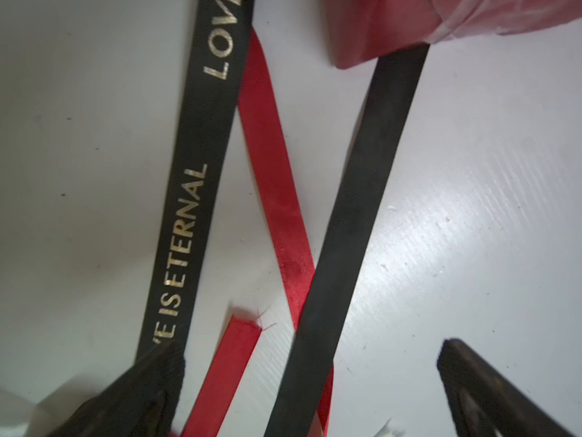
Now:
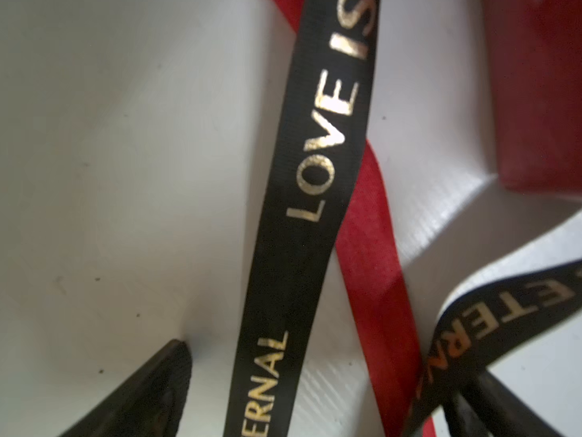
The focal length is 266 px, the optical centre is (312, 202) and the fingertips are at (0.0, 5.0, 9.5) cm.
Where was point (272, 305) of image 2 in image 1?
[195, 143]
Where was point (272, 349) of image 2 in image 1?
[195, 178]
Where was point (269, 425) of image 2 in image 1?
[191, 240]
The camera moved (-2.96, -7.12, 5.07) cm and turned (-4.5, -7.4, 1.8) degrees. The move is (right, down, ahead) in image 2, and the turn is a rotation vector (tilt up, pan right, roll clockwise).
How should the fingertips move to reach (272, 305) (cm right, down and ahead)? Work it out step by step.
Match in image 1: (195, 143)
Lens distortion: small
Corrected for the turn = (195, 143) rotated by (4.5, 7.4, -1.8) degrees = (230, 127)
Shift in y = 127 - 305 = -178 px
Pixels from centre = 127 - 202 = -75 px
Depth = (focal length × move down - pixels from centre × move ahead) / shift = (266 × (-7.12) - (-75) × 5.07) / (-178) = (-1893.92 - (-380.25)) / (-178) = -1513.67 / (-178) = 8.5 cm
Right of the camera ≈ -1.3 cm
Down from the camera ≈ 3.1 cm
From the fingertips = (right, down, depth) - fingertips = (-1.3, 3.1, 8.5) - (0.0, 5.0, 9.5) = (-1.3, -1.9, -1.0) cm
Between the fingers? no
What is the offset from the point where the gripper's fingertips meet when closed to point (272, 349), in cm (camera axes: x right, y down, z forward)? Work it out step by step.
Match in image 1: (195, 178)
Lens distortion: small
Corrected for the turn = (195, 178) rotated by (4.5, 7.4, -1.8) degrees = (232, 161)
Shift in y = 161 - 349 = -188 px
Pixels from centre = 161 - 202 = -41 px
Depth = (focal length × move down - pixels from centre × move ahead) / shift = (266 × (-7.12) - (-41) × 5.07) / (-188) = (-1893.92 - (-207.87)) / (-188) = -1686.05 / (-188) = 9.0 cm
Right of the camera ≈ -1.4 cm
Down from the camera ≈ 4.6 cm
From the fingertips = (right, down, depth) - fingertips = (-1.4, 4.6, 9.0) - (0.0, 5.0, 9.5) = (-1.4, -0.4, -0.5) cm
Between the fingers? yes
